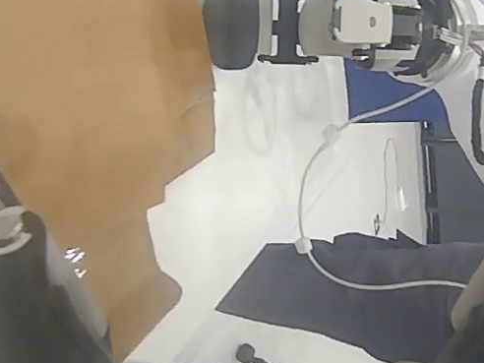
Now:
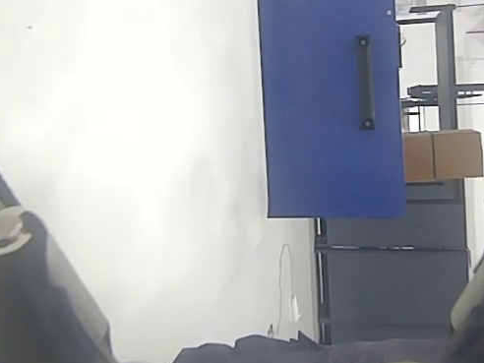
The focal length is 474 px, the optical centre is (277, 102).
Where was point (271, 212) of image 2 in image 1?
[352, 119]
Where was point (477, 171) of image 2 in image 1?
out of view
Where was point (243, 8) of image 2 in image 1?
out of view
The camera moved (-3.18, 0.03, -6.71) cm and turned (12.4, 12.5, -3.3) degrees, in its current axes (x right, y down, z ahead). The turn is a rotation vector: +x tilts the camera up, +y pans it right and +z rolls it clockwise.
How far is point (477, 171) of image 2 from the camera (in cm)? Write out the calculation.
In image 1: out of view, so can't triangulate
Depth by eye ≈ 82.3 cm
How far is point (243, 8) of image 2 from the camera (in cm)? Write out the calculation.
In image 1: out of view, so can't triangulate
Depth by eye ≈ 58.1 cm
